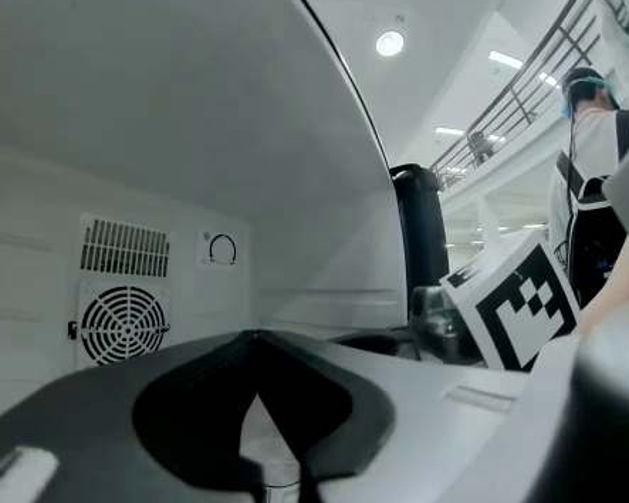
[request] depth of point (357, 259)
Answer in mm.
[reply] 245 mm
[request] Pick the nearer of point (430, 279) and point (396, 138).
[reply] point (430, 279)
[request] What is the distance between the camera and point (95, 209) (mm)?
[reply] 129 mm
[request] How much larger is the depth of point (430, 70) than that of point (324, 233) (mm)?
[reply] 3826 mm
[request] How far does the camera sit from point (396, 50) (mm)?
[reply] 3008 mm
